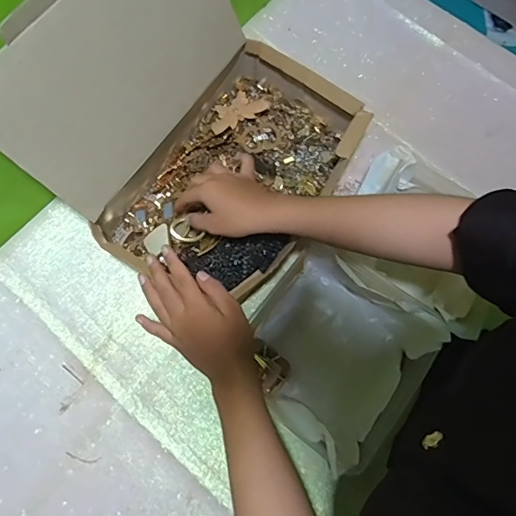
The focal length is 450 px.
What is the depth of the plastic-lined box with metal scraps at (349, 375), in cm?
53.8
